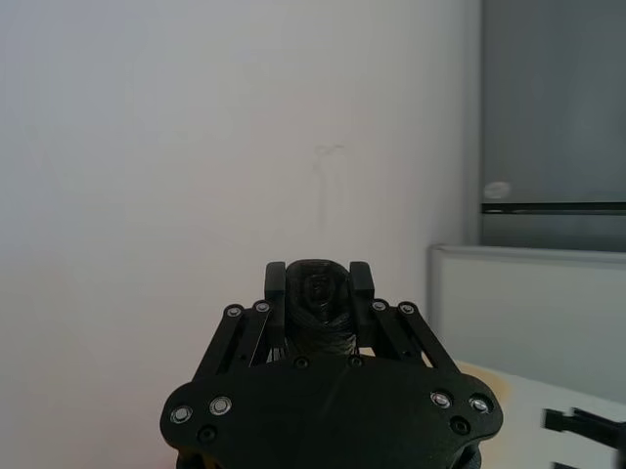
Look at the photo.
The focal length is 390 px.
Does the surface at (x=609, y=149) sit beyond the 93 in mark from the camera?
No.

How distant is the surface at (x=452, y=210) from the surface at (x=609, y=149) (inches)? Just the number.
17.3

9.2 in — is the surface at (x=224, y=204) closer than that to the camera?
No.

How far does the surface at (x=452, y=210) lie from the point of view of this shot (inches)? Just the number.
39.7

